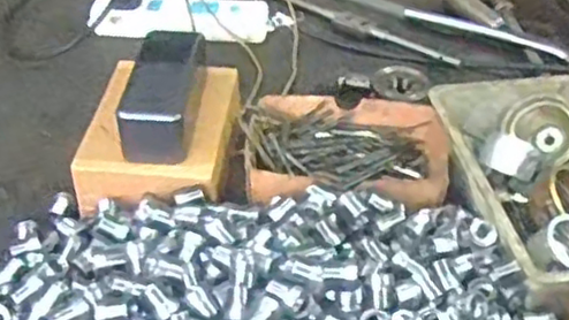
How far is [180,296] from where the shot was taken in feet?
1.67

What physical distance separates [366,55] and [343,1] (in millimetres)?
131

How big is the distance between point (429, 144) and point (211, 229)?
25.1cm

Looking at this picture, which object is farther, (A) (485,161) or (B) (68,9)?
(B) (68,9)

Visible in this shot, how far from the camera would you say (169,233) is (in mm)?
567

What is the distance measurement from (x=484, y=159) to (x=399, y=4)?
379 mm

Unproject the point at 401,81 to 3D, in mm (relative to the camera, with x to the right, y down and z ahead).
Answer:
(120, -81, 797)

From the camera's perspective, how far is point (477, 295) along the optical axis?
0.53 m

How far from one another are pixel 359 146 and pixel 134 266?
253mm

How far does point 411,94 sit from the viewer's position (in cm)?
78.8

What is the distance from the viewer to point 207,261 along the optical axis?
54.4cm

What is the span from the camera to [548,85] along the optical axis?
2.298 feet

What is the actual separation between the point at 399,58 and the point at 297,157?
0.24m

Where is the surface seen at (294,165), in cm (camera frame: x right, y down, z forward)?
(0.9, 0.5, 67.0)

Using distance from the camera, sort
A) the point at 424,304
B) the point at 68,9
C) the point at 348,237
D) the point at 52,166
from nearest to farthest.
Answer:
the point at 424,304, the point at 348,237, the point at 52,166, the point at 68,9

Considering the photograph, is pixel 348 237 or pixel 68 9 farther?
pixel 68 9

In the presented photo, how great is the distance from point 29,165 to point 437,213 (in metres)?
0.39

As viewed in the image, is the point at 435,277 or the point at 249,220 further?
the point at 249,220

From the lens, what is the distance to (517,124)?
0.72 m

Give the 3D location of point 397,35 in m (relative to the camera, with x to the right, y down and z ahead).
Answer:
(0.134, -0.147, 0.915)

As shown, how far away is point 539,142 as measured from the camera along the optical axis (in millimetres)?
723

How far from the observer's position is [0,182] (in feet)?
2.30

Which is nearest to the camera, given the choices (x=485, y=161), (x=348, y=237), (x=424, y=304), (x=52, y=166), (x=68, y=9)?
(x=424, y=304)
